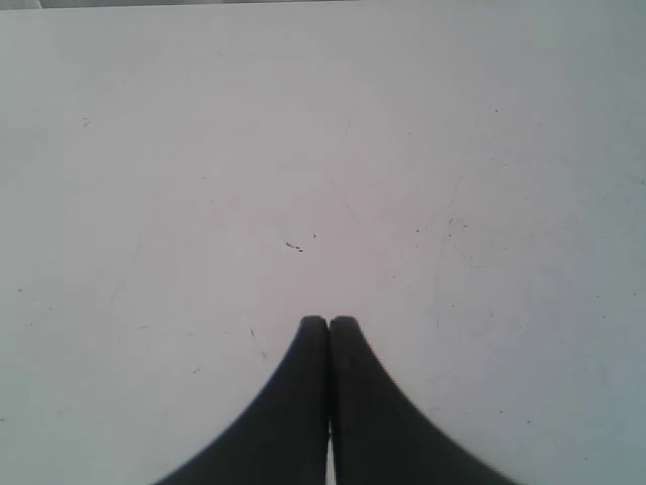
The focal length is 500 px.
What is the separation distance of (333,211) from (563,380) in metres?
0.170

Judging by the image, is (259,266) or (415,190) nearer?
(259,266)

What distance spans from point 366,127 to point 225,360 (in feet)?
0.797

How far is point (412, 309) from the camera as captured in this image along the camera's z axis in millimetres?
279

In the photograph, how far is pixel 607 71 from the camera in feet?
1.622

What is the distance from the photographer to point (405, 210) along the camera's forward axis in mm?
343

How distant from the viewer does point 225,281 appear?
0.298m

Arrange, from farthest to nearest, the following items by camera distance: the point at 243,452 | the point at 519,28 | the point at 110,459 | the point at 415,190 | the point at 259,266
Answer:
the point at 519,28 > the point at 415,190 > the point at 259,266 > the point at 110,459 > the point at 243,452

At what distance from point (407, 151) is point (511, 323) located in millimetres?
172

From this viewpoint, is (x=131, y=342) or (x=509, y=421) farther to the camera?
(x=131, y=342)

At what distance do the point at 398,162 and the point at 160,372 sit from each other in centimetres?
22.9

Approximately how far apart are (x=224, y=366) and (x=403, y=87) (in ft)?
1.077

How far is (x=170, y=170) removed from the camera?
385 mm

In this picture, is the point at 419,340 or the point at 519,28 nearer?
the point at 419,340

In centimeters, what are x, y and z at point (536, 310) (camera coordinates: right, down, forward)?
(11.9, 5.0, 27.7)

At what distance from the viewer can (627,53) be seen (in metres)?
0.525

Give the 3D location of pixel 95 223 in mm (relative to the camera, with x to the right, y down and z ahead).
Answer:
(-153, 3, 340)

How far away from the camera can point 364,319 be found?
0.275 meters

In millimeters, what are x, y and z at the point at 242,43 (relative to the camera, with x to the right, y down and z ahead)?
(-88, -198, 562)

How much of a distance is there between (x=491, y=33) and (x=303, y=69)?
0.225m

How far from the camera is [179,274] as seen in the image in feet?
0.994

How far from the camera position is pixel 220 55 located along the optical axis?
1.781 ft

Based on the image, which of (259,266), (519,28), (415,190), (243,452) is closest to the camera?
(243,452)
